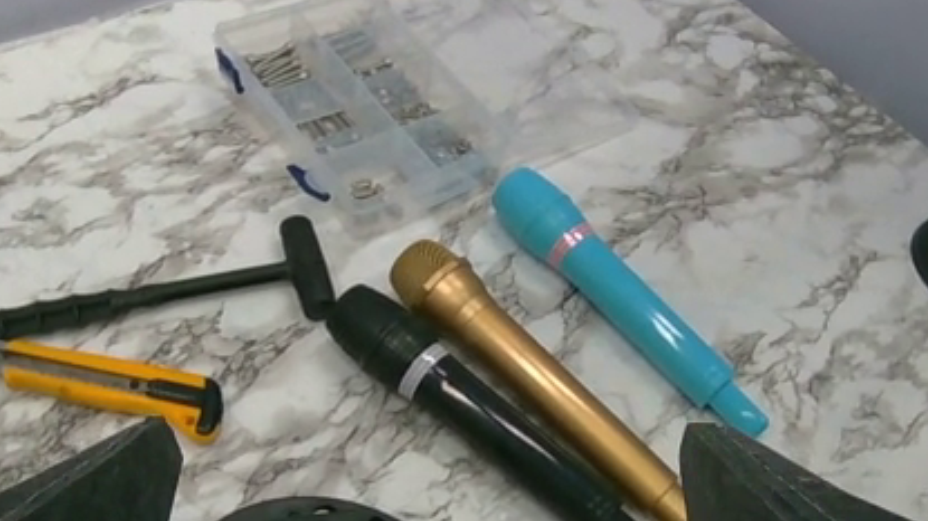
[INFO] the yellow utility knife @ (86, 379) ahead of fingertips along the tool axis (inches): 8
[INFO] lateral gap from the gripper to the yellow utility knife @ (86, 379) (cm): left by 21
